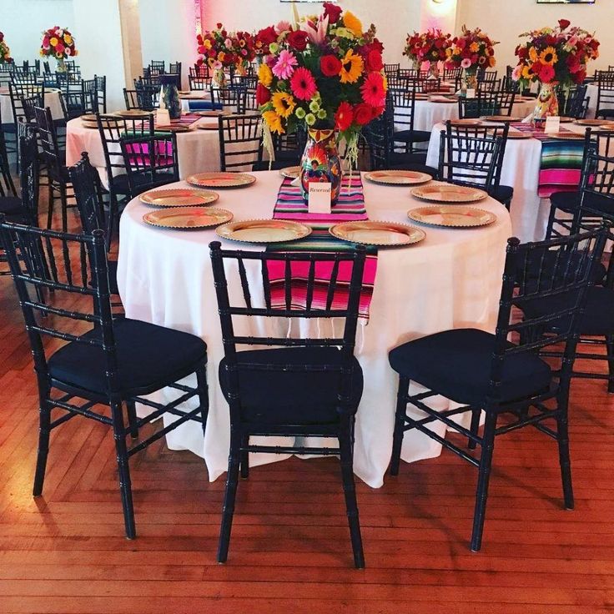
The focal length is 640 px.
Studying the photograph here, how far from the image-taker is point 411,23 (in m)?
11.0

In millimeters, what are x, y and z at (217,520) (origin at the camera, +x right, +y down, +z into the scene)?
(-290, 693, 2061)

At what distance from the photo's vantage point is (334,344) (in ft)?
5.53

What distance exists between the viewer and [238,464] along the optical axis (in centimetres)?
186

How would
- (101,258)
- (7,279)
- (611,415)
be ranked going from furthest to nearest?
(7,279) > (611,415) > (101,258)

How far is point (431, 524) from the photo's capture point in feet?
6.75

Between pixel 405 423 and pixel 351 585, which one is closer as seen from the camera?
pixel 351 585

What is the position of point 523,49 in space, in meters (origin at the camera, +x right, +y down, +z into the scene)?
(1.48, -1.76, 4.35)

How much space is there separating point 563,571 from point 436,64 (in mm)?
7195

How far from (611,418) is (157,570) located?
191 cm

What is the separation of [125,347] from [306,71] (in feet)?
3.57

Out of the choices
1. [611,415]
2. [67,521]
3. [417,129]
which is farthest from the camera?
[417,129]

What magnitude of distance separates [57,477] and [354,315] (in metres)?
1.33

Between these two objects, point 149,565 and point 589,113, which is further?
point 589,113

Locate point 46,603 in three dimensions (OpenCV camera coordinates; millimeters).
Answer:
(-719, 818, 1756)

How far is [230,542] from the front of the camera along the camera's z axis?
6.46ft

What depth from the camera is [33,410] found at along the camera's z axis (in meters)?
2.69

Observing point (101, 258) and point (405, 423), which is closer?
point (101, 258)

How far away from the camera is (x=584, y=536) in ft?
6.58

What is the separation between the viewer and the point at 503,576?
1849 millimetres

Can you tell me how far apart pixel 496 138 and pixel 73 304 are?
260cm

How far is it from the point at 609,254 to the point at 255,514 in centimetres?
356

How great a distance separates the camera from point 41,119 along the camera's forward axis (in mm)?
4551
